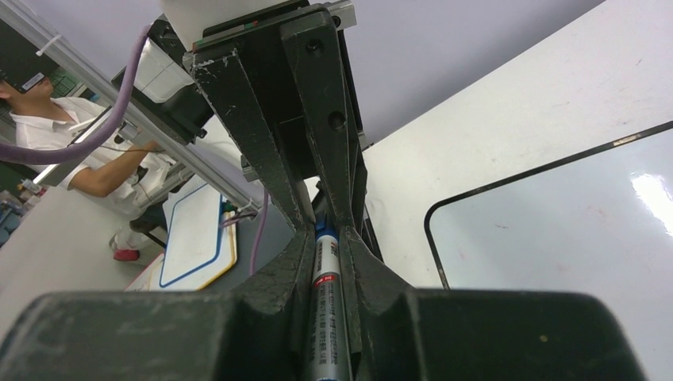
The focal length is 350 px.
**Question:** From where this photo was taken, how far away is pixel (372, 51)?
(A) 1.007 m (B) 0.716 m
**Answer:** (B) 0.716 m

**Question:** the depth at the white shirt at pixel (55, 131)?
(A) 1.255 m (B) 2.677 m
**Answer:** (A) 1.255 m

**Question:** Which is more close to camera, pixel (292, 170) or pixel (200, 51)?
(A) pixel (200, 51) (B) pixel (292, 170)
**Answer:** (A) pixel (200, 51)

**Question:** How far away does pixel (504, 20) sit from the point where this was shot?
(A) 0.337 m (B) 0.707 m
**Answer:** (B) 0.707 m

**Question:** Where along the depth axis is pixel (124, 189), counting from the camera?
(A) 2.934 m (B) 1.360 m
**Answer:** (B) 1.360 m

